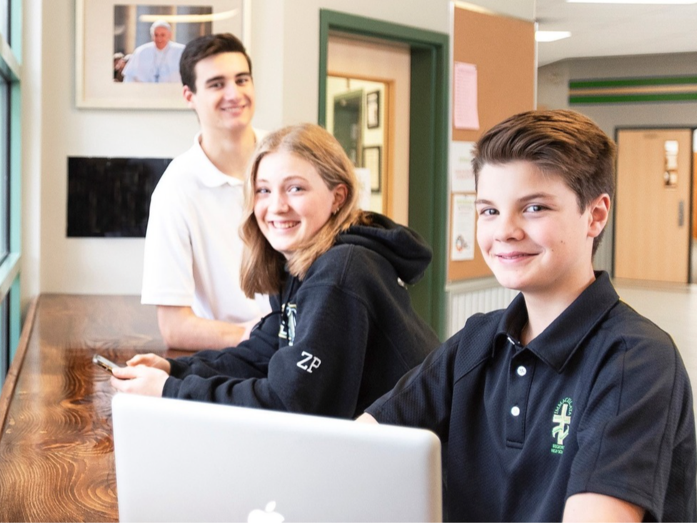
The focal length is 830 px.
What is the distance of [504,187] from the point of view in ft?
3.64

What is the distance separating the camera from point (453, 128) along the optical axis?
14.3ft

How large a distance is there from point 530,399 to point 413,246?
0.57m

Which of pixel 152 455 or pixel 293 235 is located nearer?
pixel 152 455

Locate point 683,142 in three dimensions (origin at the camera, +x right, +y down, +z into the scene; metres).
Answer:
(4.82, -1.71, 12.07)

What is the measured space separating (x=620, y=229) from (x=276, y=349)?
11551 millimetres

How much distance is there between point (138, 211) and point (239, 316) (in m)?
1.28

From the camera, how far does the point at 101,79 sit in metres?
3.42

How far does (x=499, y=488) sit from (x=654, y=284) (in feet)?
38.6

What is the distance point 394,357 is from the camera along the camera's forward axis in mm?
1542

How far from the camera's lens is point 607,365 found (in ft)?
3.32

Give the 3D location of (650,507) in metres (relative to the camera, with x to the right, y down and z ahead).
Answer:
(0.32, 0.26, 0.90)

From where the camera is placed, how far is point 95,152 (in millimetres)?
3468

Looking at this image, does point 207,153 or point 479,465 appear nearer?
point 479,465

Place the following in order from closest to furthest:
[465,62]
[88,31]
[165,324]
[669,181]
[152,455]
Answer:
[152,455], [165,324], [88,31], [465,62], [669,181]

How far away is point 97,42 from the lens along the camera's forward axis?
3.40 meters

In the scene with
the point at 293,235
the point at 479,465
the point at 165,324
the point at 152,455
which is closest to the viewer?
the point at 152,455

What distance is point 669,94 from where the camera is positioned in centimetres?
1182

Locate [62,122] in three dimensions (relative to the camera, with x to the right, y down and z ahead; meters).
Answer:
(-1.19, -0.58, 3.43)

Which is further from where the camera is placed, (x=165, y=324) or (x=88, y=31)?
(x=88, y=31)

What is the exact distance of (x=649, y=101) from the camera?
39.3 ft

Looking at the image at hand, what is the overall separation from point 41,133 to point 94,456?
91.8 inches

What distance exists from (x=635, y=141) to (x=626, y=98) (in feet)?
2.31
